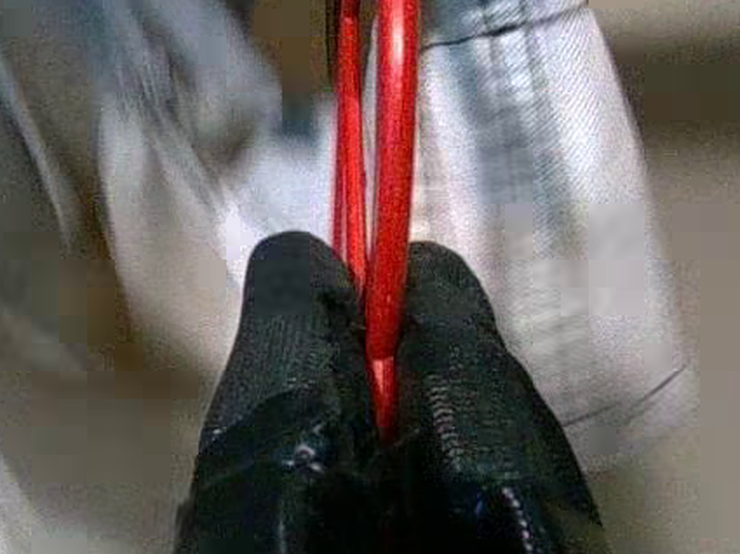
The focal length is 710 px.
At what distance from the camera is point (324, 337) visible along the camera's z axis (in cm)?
6.9

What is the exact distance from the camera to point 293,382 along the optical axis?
6.3 cm

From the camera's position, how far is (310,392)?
0.06m

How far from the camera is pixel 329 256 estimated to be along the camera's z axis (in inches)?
3.38

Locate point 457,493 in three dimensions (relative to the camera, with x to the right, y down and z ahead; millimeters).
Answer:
(7, 18, 59)

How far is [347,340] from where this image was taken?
69mm

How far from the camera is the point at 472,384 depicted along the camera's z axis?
6.6cm

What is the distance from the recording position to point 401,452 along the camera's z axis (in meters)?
0.07

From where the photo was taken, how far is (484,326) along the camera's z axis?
0.248 ft

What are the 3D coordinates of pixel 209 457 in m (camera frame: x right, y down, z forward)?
(-0.014, 0.016, 0.062)

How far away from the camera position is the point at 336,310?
0.239 ft

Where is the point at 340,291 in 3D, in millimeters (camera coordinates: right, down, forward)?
(-3, 2, 76)
